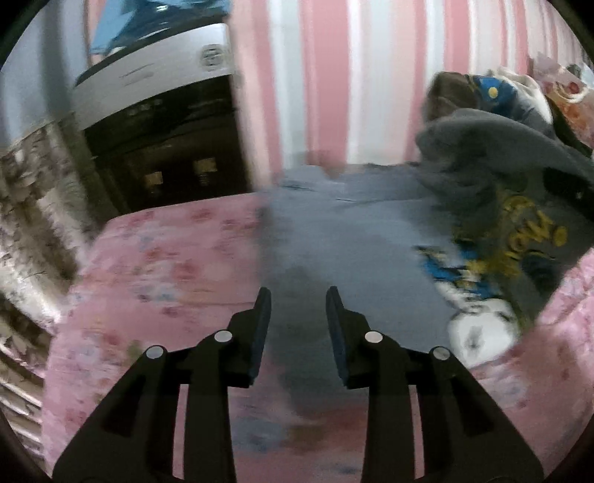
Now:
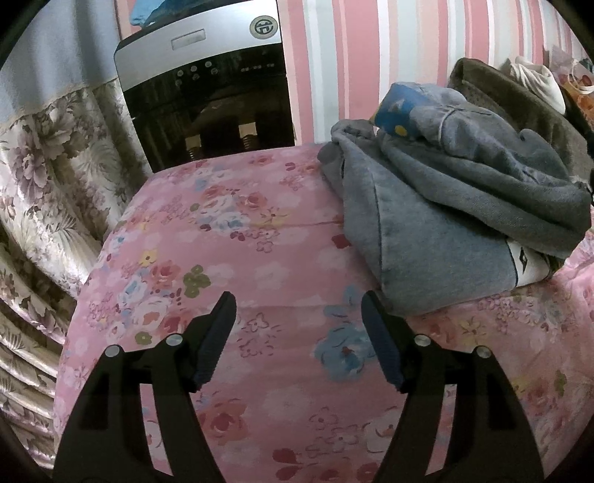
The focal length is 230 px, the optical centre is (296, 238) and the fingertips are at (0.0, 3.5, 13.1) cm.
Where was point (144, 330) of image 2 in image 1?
[99, 392]
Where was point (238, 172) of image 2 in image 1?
[180, 230]
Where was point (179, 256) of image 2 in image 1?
[122, 326]
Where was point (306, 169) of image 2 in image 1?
[243, 230]
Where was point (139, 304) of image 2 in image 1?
[94, 368]
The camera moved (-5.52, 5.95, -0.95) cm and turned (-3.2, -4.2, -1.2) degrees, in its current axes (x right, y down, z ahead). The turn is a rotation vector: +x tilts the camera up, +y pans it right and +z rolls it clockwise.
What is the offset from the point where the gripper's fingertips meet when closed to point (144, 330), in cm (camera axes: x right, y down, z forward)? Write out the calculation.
Same point in image 1: (99, 392)
Lens distortion: too large to triangulate
Depth ≈ 14.7 cm
Right of the camera ≈ -12.5 cm
Down from the camera ≈ 7.6 cm
Offset = (right, down, depth) − fingertips = (-12.5, 7.6, 14.7) − (0.0, 3.5, 13.1) = (-12.5, 4.1, 1.6) cm
Between the fingers? no
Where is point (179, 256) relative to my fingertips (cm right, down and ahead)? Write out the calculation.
Same point in image 1: (122, 326)
Lens distortion: too large to triangulate
Depth ≈ 19.9 cm
Right of the camera ≈ -11.2 cm
Down from the camera ≈ 1.8 cm
Offset = (right, down, depth) − fingertips = (-11.2, 1.8, 19.9) − (0.0, 3.5, 13.1) = (-11.2, -1.7, 6.8) cm
Between the fingers? no
